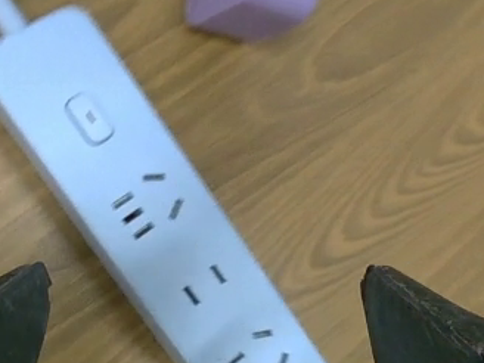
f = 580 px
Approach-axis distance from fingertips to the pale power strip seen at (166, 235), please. around 4.0 cm
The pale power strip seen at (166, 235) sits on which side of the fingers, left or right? left
